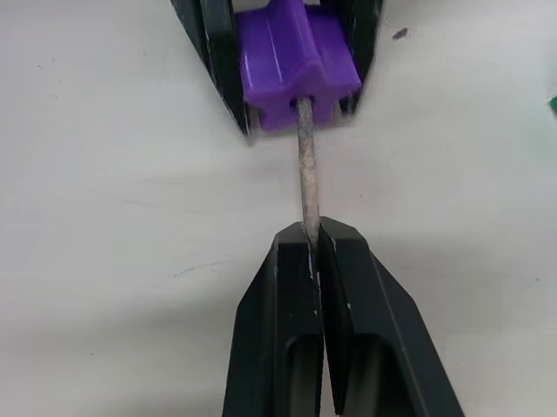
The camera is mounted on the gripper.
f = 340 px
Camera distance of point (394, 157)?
106 mm
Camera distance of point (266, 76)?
94 mm
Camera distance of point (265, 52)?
96 mm
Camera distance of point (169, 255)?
101 mm
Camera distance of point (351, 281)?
67 mm
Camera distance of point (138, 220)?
103 mm
